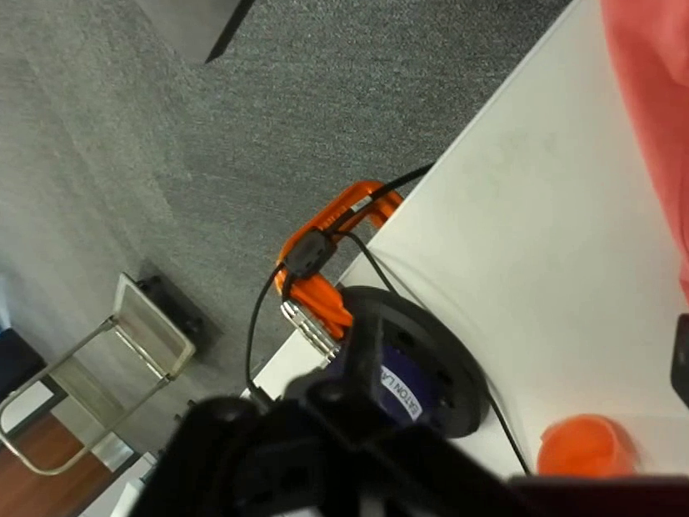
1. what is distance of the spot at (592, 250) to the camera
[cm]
31.8 centimeters
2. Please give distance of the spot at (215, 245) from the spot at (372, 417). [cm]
232.1 centimeters
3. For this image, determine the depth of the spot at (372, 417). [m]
0.111 meters
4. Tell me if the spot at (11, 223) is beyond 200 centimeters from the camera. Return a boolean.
True
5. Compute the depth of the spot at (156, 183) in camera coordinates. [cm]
238.3 centimeters
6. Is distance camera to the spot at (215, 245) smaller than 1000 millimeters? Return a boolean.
False
